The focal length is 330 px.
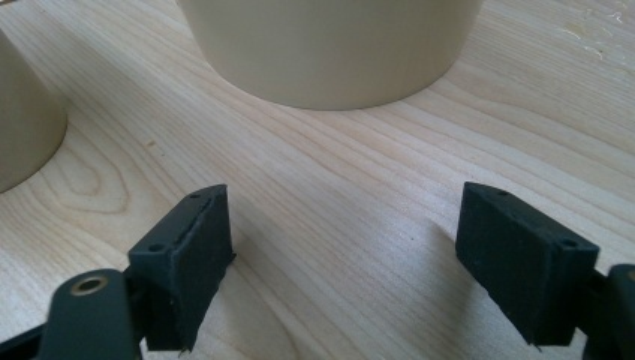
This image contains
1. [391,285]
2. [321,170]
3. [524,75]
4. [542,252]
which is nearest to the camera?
[542,252]

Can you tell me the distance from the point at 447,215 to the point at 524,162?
3.9 cm

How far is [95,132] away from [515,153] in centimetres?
16.2

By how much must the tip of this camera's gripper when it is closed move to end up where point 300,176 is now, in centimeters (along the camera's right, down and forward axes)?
(-1.5, -0.8, 0.4)

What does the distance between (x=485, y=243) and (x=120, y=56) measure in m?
0.166

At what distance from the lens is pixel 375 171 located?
0.386 feet

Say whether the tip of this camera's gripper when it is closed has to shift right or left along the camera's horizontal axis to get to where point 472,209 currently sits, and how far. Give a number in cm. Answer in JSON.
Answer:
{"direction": "right", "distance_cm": 3.0}

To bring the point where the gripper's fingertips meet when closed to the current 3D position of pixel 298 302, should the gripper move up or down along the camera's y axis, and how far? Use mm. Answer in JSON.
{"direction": "down", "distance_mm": 29}

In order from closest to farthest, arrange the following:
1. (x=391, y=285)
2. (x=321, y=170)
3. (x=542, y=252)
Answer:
(x=542, y=252), (x=391, y=285), (x=321, y=170)

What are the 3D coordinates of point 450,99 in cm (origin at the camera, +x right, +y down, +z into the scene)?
(5.5, -3.3, 13.5)

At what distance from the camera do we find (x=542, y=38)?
0.154 meters

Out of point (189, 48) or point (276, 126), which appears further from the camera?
point (189, 48)

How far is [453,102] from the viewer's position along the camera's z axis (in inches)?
5.27

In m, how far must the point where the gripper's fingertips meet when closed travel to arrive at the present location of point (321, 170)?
0.014

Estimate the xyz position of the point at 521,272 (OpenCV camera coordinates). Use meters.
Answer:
(0.041, 0.019, 0.065)

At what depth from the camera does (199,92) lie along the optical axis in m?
0.137

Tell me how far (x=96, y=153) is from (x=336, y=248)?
0.096 meters

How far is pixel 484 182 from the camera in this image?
11.5 centimetres

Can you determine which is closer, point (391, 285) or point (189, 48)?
point (391, 285)

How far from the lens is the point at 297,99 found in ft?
0.422

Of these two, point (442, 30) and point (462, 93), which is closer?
point (442, 30)

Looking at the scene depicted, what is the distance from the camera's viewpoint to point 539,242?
6.1 centimetres

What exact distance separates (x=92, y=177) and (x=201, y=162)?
0.039m

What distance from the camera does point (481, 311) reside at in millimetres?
94

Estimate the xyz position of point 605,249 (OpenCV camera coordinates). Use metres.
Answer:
(0.092, 0.022, 0.103)

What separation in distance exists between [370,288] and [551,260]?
5.0 cm

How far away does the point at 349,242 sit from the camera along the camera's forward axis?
0.105m
